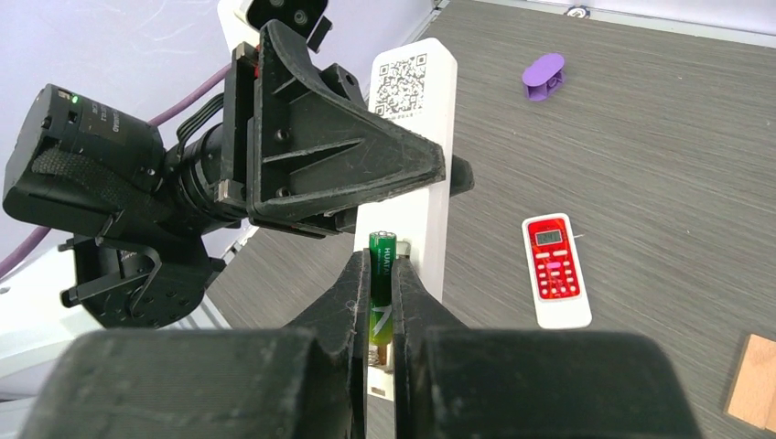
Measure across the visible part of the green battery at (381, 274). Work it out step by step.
True size ≈ 4.0 cm
Edges: (378, 346), (383, 231)
Apparent size = √((383 - 378)² + (346 - 231)²) = 115 px
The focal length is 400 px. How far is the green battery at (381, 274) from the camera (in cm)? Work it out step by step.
Distance = focal length · true size / apparent size = 400 · 4.0 / 115 = 13.9 cm
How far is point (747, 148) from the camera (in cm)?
43.3
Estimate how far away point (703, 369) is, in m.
0.363
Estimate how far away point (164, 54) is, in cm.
52.8
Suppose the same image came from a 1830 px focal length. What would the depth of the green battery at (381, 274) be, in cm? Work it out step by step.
Distance = focal length · true size / apparent size = 1830 · 4.0 / 115 = 63.7 cm
